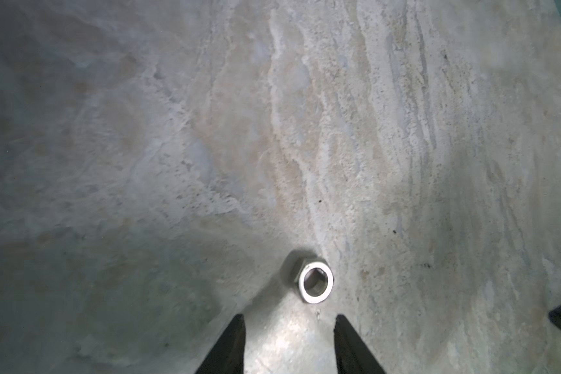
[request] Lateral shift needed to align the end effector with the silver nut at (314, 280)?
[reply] Right 1.5 cm.
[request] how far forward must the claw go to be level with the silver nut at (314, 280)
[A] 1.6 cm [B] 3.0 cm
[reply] B
